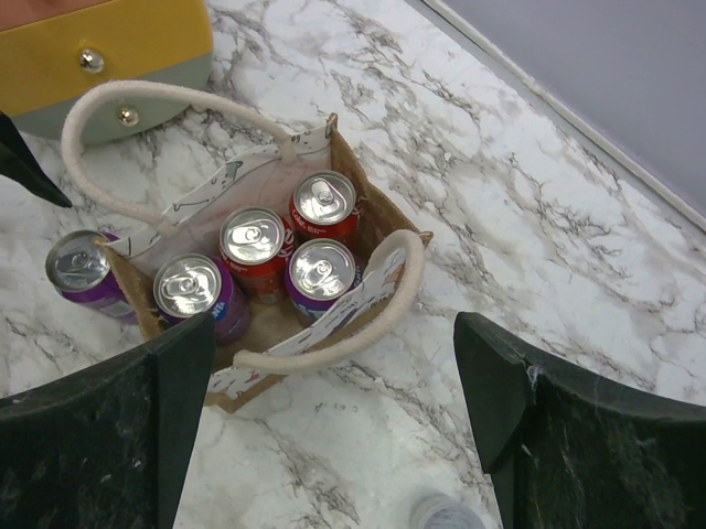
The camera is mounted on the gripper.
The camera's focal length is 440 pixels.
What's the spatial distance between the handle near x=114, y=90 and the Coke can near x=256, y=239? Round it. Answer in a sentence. The distance of the handle near x=114, y=90 from the Coke can near x=256, y=239 is about 6 in.
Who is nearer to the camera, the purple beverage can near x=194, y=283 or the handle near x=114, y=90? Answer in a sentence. The purple beverage can near x=194, y=283 and the handle near x=114, y=90 differ in depth, and the closer of them is the handle.
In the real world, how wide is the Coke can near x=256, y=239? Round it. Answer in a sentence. A gripper closing on the Coke can near x=256, y=239 needs an opening of about 2 in.
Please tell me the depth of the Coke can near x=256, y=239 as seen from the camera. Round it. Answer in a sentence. The z-distance from the camera to the Coke can near x=256, y=239 is 14 in.
